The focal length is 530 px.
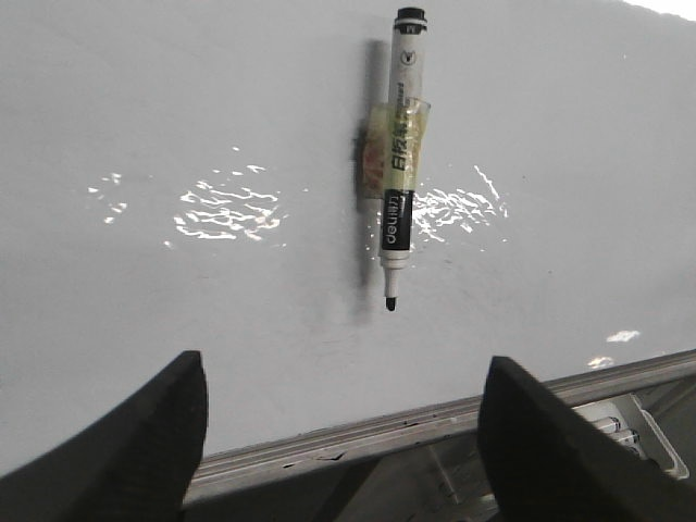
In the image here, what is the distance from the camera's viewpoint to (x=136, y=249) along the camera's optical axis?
0.677 feet

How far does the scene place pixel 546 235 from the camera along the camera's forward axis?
308 millimetres

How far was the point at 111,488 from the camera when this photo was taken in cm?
6.8

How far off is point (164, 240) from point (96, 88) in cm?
6.0

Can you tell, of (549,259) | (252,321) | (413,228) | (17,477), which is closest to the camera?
(17,477)

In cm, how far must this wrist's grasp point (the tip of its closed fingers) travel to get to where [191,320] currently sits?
12.1

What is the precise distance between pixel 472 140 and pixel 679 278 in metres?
0.21

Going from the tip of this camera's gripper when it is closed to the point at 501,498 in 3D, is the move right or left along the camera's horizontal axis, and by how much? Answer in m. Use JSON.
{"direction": "right", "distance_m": 0.029}

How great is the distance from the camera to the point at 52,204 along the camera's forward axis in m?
0.19

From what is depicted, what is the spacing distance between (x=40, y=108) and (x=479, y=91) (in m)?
0.19

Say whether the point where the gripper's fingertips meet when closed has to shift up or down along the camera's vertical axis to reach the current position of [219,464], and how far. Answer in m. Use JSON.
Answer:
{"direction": "down", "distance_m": 0.064}

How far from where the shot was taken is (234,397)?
0.23m

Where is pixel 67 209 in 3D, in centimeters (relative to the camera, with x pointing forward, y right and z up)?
(19.4, -10.1, 1.1)

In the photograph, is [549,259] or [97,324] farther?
[549,259]

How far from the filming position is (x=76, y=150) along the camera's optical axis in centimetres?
19.3

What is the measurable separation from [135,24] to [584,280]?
0.28 meters

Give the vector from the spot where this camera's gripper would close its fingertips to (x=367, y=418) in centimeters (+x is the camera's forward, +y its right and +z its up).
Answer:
(15.0, 0.9, -5.6)

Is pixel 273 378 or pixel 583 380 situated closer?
pixel 273 378

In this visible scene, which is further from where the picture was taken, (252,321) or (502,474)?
(252,321)

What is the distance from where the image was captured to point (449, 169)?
269 mm

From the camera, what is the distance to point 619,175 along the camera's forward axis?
1.080 ft

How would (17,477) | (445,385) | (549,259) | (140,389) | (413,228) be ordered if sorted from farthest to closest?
(549,259) > (445,385) > (413,228) > (140,389) > (17,477)

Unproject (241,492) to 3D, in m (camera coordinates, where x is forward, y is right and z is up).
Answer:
(0.238, -0.047, -0.111)

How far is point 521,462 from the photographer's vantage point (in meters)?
0.09

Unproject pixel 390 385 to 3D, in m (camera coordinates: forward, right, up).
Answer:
(0.271, 0.021, -0.074)

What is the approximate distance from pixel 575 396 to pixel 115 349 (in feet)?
0.89

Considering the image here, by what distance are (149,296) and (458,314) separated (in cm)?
15.6
